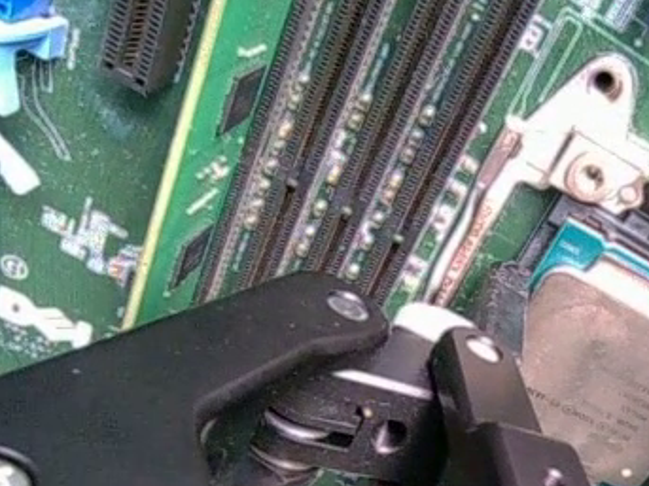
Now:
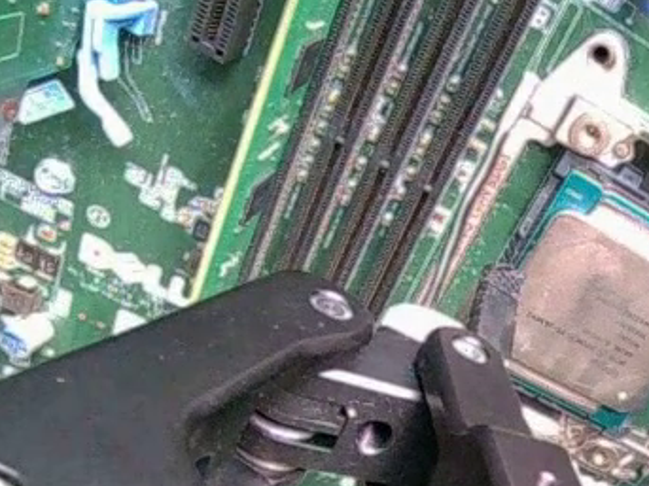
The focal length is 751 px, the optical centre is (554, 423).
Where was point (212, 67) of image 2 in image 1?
[134, 97]
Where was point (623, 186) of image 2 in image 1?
[630, 236]
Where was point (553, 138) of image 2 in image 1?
[547, 181]
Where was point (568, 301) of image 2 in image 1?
[563, 370]
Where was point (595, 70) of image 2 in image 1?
[597, 101]
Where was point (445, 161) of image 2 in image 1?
[419, 207]
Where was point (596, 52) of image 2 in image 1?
[599, 78]
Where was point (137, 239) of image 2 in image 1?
[61, 292]
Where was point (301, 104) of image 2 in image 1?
[244, 142]
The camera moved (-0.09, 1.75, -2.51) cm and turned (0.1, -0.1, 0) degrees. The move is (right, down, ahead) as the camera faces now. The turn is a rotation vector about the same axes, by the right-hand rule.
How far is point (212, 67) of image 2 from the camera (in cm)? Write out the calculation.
In image 1: (134, 97)
Lens distortion: small
Without the rotation = (134, 97) rotated by (-0.1, 0.1, 0) degrees = (136, 99)
Disparity in x = 136 - 212 = -76 px
Pixels from centre = 136 - 554 = -418 px
Depth = (focal length * move right - pixels from centre * move ahead) / disparity = (751 * (-0.09) - (-418) * (-2.51)) / (-76) = (-67.59 - 1049.18) / (-76) = -1116.77 / (-76) = 14.7 cm
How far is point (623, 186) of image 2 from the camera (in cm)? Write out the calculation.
In image 1: (630, 236)
Lens distortion: small
Without the rotation = (630, 236) rotated by (-0.1, 0.1, 0) degrees = (631, 237)
Disparity in y = 237 - 186 = 51 px
Pixels from centre = 237 - 423 = -186 px
Depth = (focal length * move down - pixels from centre * move ahead) / disparity = (751 * 1.75 - (-186) * (-2.51)) / 51 = (1314.25 - 466.86) / 51 = 847.39 / 51 = 16.6 cm
